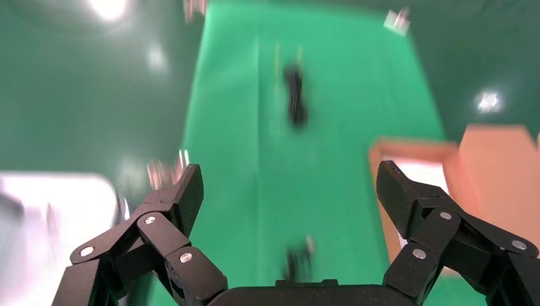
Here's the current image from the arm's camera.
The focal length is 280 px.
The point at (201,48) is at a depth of 65.9 centimeters.
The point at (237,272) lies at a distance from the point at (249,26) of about 59.5 centimeters.
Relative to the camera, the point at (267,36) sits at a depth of 71.4 centimeters.
